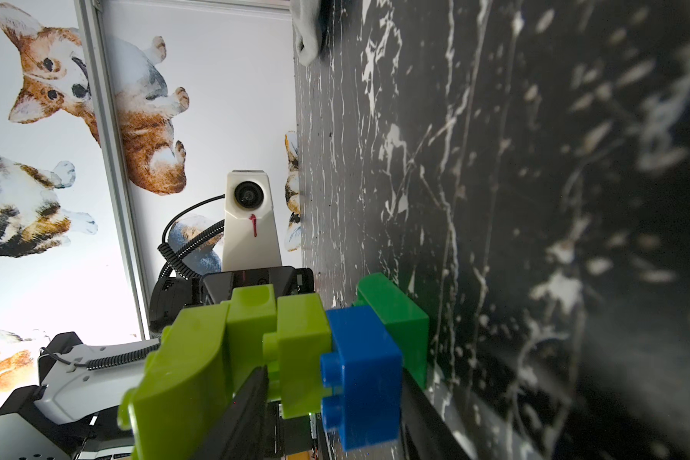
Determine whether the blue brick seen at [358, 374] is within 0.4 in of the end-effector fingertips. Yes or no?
No.
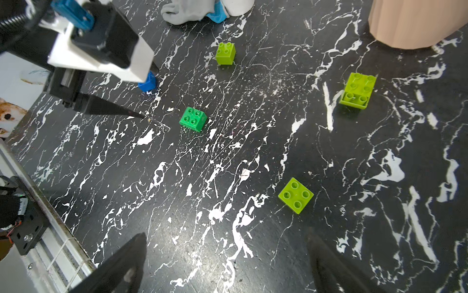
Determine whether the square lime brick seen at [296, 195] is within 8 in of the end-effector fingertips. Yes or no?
Yes.
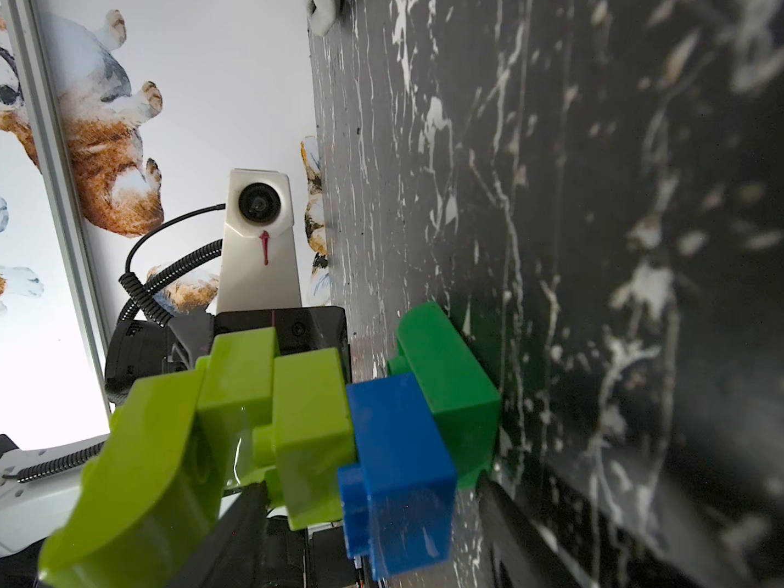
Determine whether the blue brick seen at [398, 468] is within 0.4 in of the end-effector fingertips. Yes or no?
No.
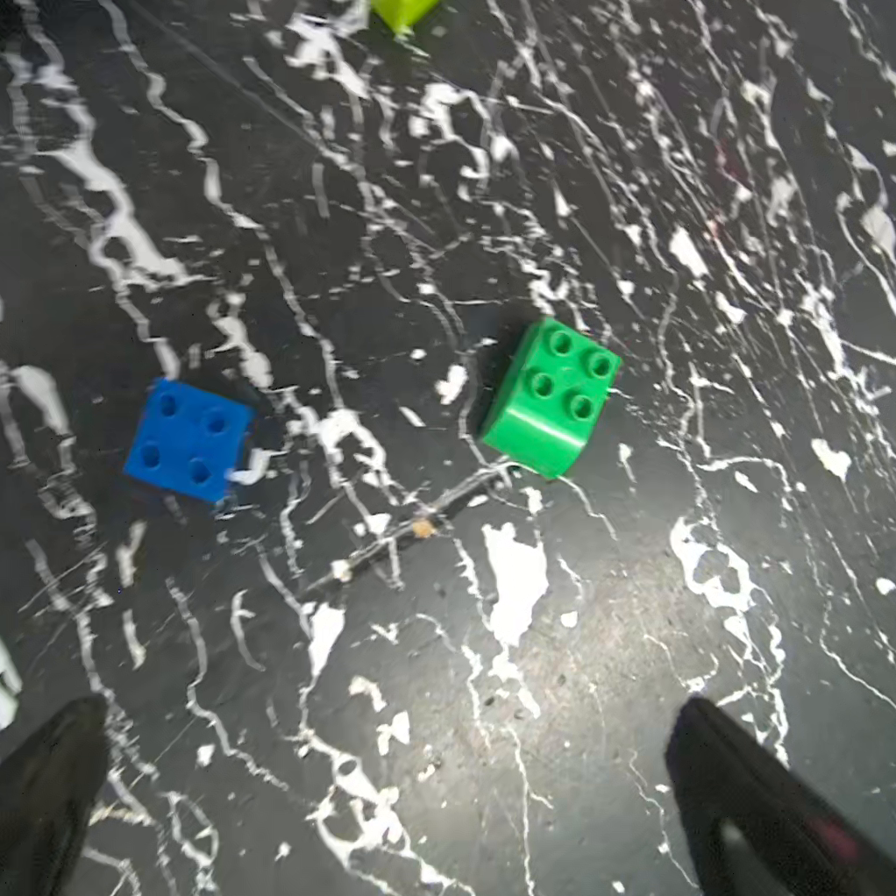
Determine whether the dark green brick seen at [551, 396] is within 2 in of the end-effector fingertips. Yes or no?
No.
